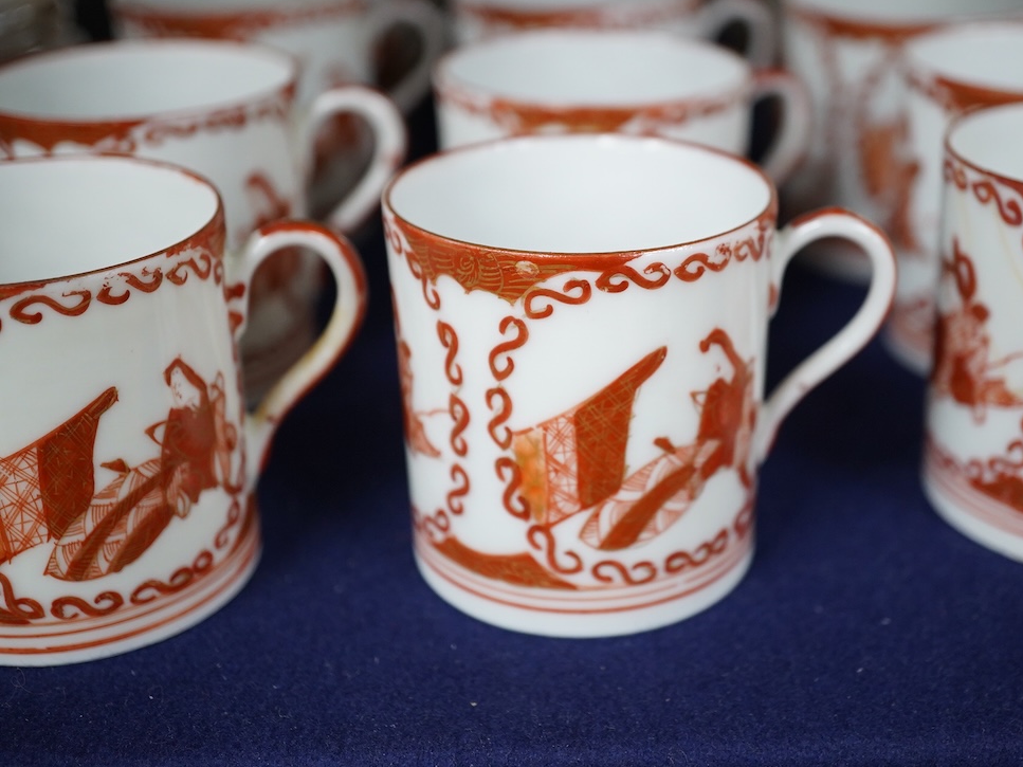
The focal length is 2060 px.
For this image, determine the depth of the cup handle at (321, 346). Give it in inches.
Approximately 13 inches
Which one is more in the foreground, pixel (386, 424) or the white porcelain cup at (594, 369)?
The white porcelain cup at (594, 369)
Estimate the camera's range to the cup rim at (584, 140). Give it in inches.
Approximately 13 inches
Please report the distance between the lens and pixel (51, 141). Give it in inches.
Approximately 13 inches
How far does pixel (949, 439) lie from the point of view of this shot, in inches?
Approximately 13 inches
